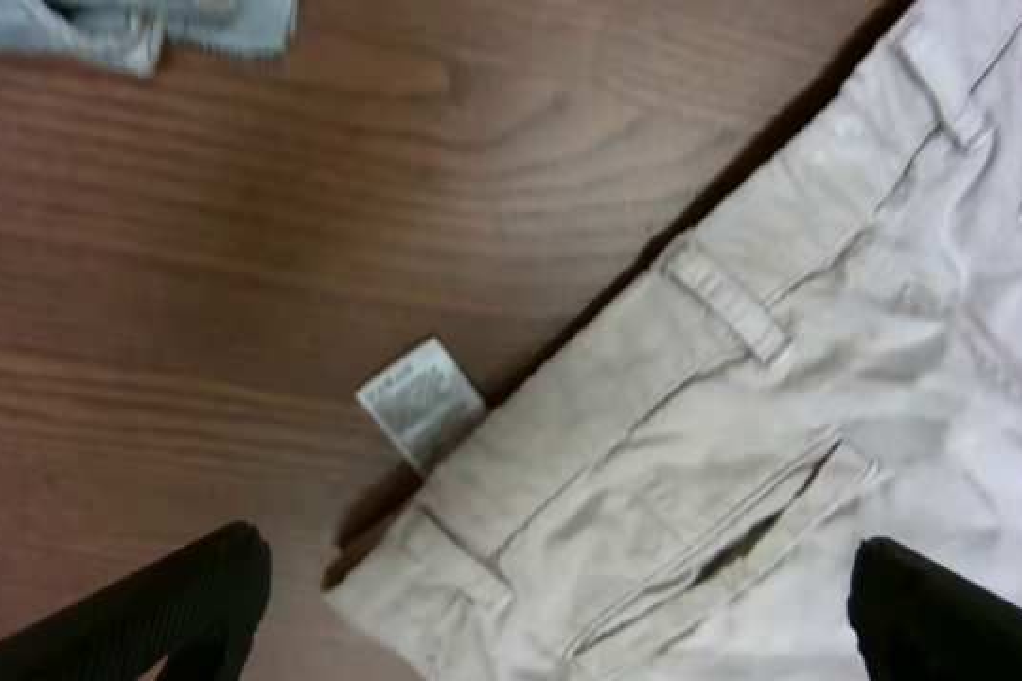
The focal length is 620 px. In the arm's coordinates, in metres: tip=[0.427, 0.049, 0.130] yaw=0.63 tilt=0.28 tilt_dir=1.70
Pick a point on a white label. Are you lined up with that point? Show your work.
White label: pixel (421, 398)
Where the gripper would land: (512, 355)
Error right in the image ≈ -0.034 m
Error up in the image ≈ -0.015 m
Image right, in the arm's axes = (cos(yaw), sin(yaw)) = (cos(0.63), sin(0.63)) = (0.808, 0.589)
Image up, in the arm's axes = (-sin(yaw), cos(yaw)) = (-0.589, 0.808)
Move = error right * image right + error up * image up = -0.034 * (0.808, 0.589) + (-0.015) * (-0.589, 0.808) = (-0.019, -0.032) m
Target = tip + move = (0.427, 0.049) + (-0.019, -0.032) = (0.408, 0.017) m
Distance to move = sqrt((-0.019)^2 + (-0.032)^2) = 0.037 m
Lined up (within 0.02 m)? 0.037 >= 0.02, so no
